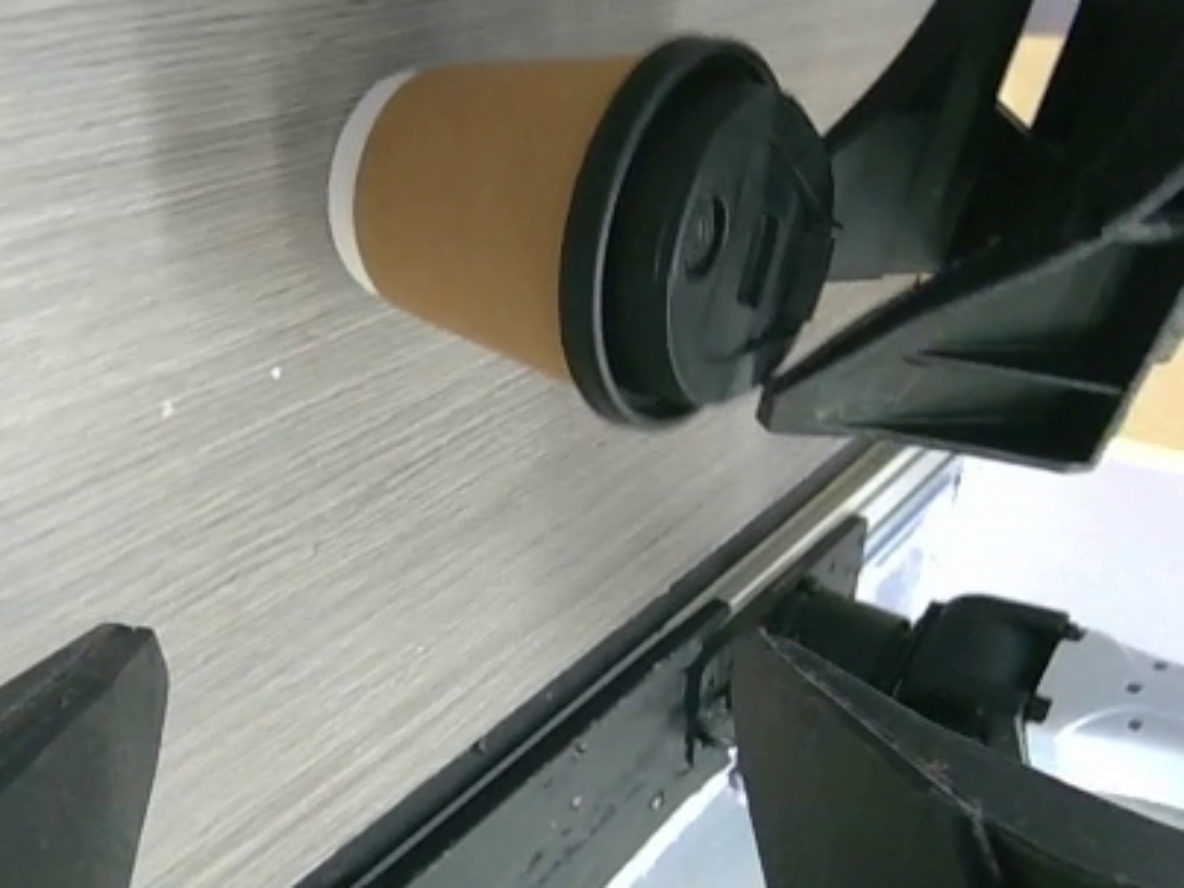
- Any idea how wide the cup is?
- 8.0 centimeters
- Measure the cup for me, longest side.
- 12.1 centimeters
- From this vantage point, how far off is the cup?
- 25.9 centimeters
